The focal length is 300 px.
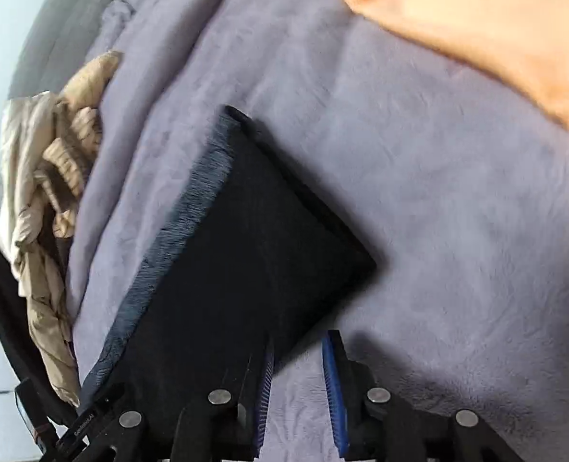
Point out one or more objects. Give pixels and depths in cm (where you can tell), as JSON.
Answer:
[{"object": "pants", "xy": [245, 246], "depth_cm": 18.4}, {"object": "orange cloth", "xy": [542, 44]}]

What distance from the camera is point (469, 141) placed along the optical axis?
10.6 centimetres

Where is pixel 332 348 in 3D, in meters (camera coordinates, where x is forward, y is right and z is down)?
(0.099, 0.017, 0.042)

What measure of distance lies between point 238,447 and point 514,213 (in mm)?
122

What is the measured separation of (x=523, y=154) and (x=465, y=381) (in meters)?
0.095

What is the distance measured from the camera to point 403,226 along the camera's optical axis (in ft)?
0.413

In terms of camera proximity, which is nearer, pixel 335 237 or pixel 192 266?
pixel 335 237

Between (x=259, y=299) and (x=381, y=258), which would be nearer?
(x=381, y=258)

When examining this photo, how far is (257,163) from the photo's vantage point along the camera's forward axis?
18.0 centimetres

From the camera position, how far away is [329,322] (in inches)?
5.49

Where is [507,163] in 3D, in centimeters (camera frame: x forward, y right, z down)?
(9.2, 8.9, -3.0)

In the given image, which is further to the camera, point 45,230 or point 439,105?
point 45,230

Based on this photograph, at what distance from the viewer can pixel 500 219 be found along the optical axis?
9.3 centimetres

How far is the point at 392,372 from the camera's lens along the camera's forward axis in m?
0.114

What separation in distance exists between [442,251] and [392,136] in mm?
61

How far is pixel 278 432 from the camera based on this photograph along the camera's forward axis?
14.7cm

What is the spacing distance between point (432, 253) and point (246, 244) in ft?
0.365

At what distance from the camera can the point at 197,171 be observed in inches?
8.92
